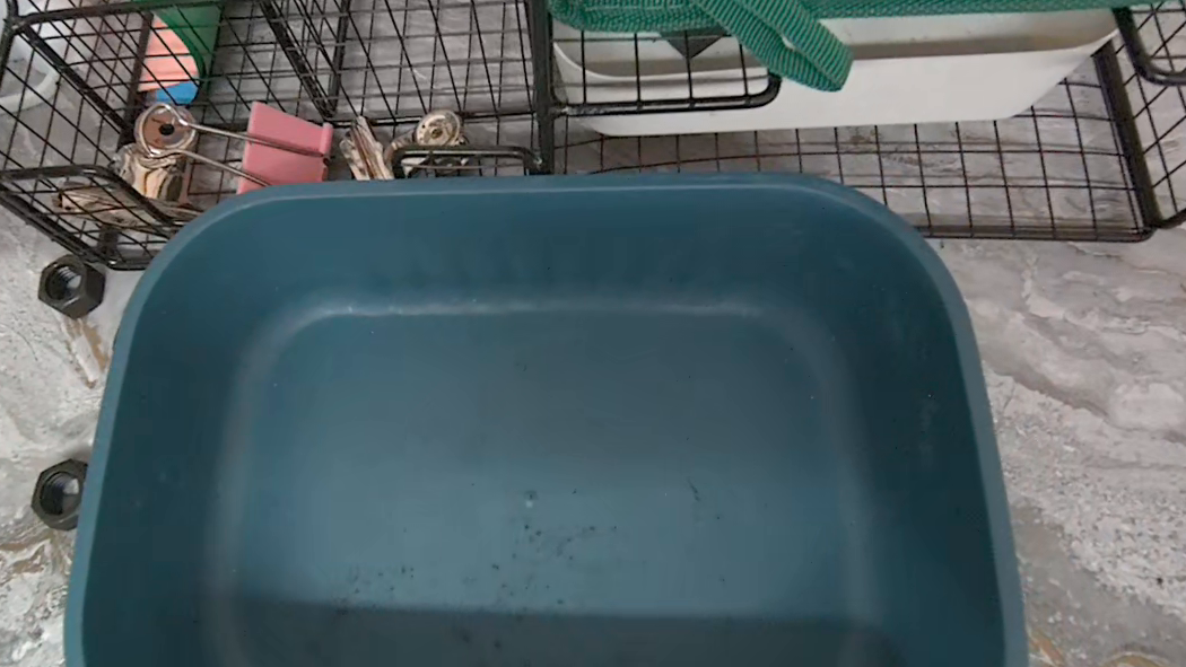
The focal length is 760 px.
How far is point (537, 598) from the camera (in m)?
0.26
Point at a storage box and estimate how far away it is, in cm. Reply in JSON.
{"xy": [529, 196], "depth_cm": 23.9}
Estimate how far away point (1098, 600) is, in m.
0.24
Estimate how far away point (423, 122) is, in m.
0.30
